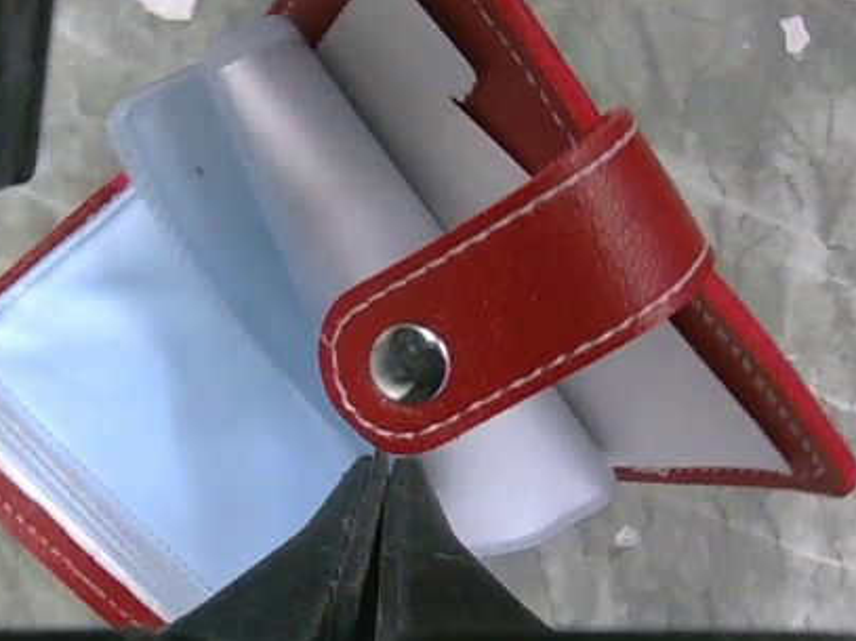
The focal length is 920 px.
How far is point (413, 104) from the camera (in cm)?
12.2
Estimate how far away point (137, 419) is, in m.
0.159
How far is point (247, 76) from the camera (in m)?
0.118
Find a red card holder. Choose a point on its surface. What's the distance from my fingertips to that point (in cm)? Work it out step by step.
Where the fingertips would meet: at (387, 478), depth ≈ 14.9 cm
Red card holder: at (571, 274), depth ≈ 10.0 cm
Forward = object depth - fingertip depth = 10.0 - 14.9 = -4.9 cm
Right of the fingertips ≈ 2.2 cm
Down from the fingertips ≈ -2.8 cm
Distance = √(forward² + right² + down²) = √((-4.9)² + 2.2² + (-2.8)²) = 6.1 cm
